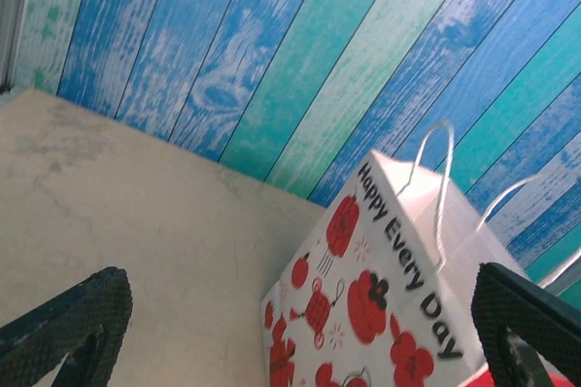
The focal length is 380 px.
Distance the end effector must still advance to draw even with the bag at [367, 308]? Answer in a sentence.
The forward distance from the fingertips along the gripper's pointing direction to the bag at [367, 308] is 14.6 cm.
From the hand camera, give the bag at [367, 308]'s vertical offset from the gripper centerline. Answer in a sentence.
To bring the jaws onto the bag at [367, 308] vertically in the wrist view, the gripper should travel 17.7 cm down.
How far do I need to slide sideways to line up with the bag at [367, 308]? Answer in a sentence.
The TCP must translate sideways to align with the bag at [367, 308], by 5.4 cm to the right.
